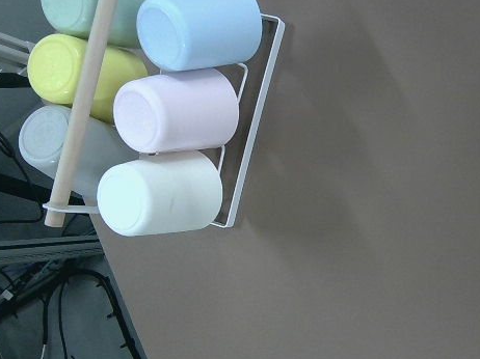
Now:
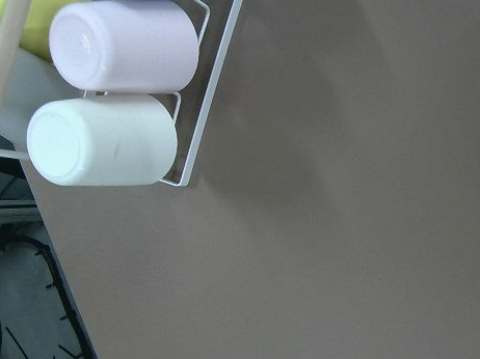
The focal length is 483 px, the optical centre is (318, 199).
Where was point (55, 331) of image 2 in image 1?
[116, 358]
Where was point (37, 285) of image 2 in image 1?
[99, 315]
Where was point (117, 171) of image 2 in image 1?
[172, 221]
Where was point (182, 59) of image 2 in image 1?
[224, 118]
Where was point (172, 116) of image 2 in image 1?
[218, 167]
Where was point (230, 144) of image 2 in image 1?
[269, 188]
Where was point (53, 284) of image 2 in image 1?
[113, 314]
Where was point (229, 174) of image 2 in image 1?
[269, 215]
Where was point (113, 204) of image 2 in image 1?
[168, 245]
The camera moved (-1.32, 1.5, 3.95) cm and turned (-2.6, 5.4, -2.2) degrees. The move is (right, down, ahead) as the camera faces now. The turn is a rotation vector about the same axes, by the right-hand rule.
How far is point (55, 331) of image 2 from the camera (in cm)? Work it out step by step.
Match in image 1: (116, 358)
Lens distortion: small
Corrected for the turn = (116, 358) rotated by (2.6, -5.4, 2.2) degrees = (58, 332)
Parallax in x = 58 − 55 = 3 px, too small to triangulate
Depth ≈ 136.6 cm
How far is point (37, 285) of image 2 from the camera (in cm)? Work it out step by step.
Match in image 1: (99, 315)
Lens distortion: small
Corrected for the turn = (99, 315) rotated by (2.6, -5.4, 2.2) degrees = (40, 287)
Parallax in x = 40 − 37 = 3 px, too small to triangulate
Depth ≈ 137.4 cm
